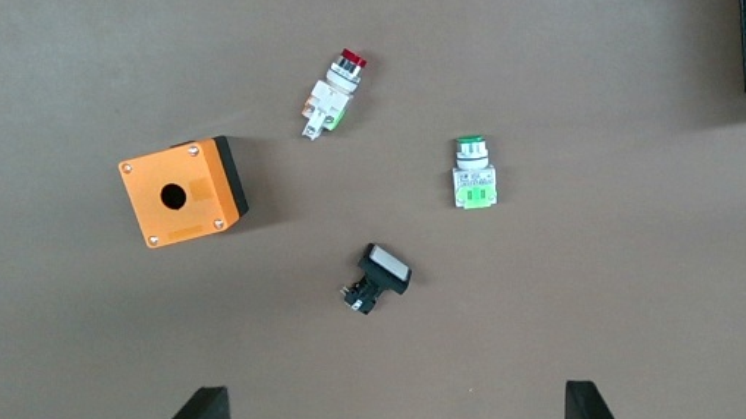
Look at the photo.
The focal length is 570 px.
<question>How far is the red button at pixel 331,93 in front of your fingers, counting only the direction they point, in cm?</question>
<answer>33.3 cm</answer>
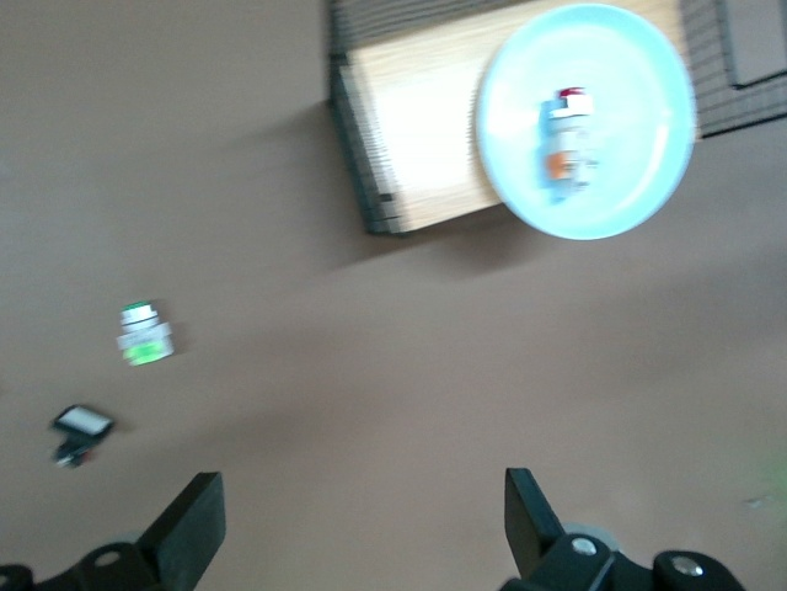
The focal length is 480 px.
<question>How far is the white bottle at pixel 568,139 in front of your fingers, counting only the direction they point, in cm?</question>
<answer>23.5 cm</answer>
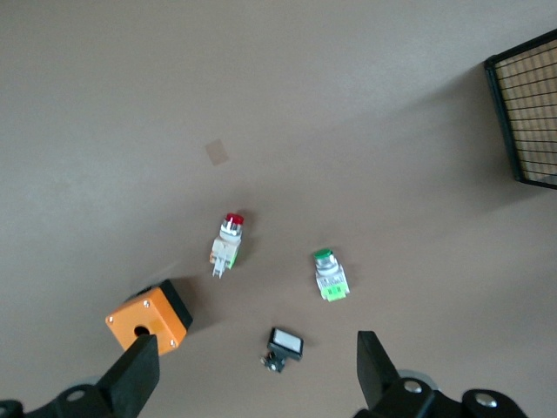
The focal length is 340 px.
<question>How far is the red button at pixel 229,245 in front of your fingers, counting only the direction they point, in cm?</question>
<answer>27.2 cm</answer>
